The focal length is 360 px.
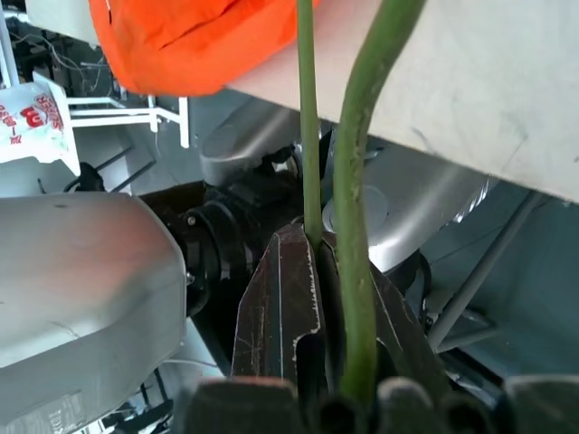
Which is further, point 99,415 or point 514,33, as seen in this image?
point 99,415

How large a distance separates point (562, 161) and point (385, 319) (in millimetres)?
97

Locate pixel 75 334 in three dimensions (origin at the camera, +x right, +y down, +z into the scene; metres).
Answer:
(-0.119, 0.068, 0.201)

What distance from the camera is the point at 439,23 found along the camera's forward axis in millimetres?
131

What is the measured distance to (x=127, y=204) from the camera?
0.31m

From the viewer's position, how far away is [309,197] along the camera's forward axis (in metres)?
0.09

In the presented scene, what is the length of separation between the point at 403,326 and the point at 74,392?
213mm

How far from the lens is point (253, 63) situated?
0.20 metres

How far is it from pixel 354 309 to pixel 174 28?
0.826 ft

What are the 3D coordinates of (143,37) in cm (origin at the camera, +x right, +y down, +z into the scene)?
(-10.5, -13.3, 26.4)

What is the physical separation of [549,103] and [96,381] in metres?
0.26

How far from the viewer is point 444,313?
57.8cm

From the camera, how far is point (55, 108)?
1.45m

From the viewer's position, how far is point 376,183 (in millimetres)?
313

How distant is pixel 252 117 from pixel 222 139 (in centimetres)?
4.9

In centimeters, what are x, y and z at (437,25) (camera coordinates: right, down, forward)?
(5.7, -7.1, 13.2)

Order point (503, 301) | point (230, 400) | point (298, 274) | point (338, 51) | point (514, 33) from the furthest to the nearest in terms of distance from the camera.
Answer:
1. point (503, 301)
2. point (338, 51)
3. point (514, 33)
4. point (298, 274)
5. point (230, 400)

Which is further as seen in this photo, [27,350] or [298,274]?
[27,350]

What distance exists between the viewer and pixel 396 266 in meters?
0.33

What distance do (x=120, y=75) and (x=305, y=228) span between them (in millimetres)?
314

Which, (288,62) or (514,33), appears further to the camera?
(288,62)

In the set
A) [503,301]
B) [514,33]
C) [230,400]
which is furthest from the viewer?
[503,301]

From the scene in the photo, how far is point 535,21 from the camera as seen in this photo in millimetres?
111
